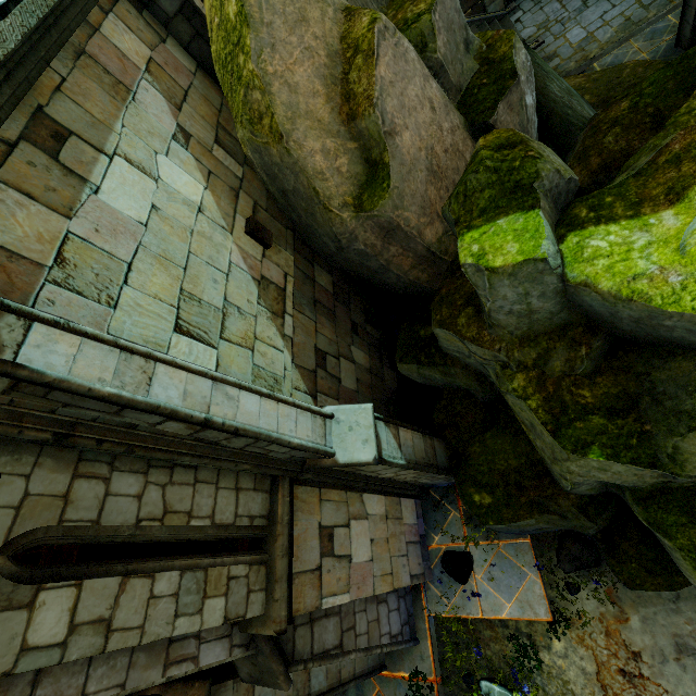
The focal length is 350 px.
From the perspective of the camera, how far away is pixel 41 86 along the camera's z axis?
387 centimetres

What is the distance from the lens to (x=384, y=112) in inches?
183

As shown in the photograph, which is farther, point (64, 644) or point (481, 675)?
point (481, 675)

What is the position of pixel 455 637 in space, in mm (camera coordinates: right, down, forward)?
(1995, 5397, 6480)

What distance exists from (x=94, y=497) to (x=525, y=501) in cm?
578

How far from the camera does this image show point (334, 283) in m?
7.90

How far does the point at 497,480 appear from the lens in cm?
576

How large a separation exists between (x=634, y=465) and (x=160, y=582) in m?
5.03

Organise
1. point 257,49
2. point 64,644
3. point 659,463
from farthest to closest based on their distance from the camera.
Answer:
point 257,49
point 659,463
point 64,644

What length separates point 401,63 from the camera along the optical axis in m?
4.80

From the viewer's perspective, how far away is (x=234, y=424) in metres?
3.46

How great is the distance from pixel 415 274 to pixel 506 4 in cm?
1968

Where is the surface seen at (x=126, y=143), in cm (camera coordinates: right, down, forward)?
(-289, -267, 454)

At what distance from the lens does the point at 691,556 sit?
377cm

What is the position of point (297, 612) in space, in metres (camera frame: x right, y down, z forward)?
(-0.61, 3.20, 4.21)

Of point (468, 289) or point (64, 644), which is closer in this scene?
point (64, 644)

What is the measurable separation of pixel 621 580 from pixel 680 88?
24.5ft

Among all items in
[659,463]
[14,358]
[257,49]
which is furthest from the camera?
[257,49]

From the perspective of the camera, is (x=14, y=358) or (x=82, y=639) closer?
(x=14, y=358)

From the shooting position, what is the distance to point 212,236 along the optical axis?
5242 mm

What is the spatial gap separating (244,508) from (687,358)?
196 inches

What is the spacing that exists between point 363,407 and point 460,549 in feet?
13.9

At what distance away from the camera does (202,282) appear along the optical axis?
4.78m
